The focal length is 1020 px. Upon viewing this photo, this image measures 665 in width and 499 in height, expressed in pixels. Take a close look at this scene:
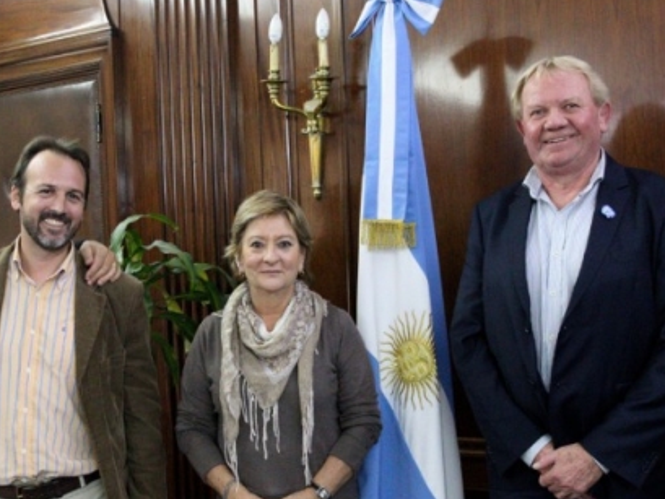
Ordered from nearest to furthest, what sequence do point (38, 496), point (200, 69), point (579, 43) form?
point (38, 496) → point (579, 43) → point (200, 69)

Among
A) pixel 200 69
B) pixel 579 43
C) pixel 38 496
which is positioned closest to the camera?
pixel 38 496

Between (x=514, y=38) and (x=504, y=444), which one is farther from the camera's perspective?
(x=514, y=38)

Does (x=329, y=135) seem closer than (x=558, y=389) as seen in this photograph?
No

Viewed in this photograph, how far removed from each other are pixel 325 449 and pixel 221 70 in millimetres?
1386

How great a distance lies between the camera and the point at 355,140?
3.02 metres

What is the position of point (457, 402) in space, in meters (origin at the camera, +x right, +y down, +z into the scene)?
(0.34, 0.43, 2.92)

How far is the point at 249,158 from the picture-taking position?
318cm

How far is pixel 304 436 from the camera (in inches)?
91.2

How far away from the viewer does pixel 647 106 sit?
105 inches

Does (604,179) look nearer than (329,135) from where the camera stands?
Yes

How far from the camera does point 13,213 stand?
3.72 m

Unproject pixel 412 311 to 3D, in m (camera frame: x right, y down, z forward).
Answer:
(0.20, 0.16, 2.62)

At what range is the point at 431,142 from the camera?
2912 mm

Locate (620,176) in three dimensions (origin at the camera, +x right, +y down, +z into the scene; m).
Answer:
(0.63, -0.16, 2.37)

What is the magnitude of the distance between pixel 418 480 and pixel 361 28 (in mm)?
1172

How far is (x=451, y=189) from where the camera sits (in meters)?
2.89

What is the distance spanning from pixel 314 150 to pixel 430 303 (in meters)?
0.64

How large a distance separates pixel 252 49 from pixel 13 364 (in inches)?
53.9

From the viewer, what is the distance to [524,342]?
7.60 ft

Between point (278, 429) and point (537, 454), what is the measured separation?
57 centimetres

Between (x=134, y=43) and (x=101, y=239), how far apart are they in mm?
683

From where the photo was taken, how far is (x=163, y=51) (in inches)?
131
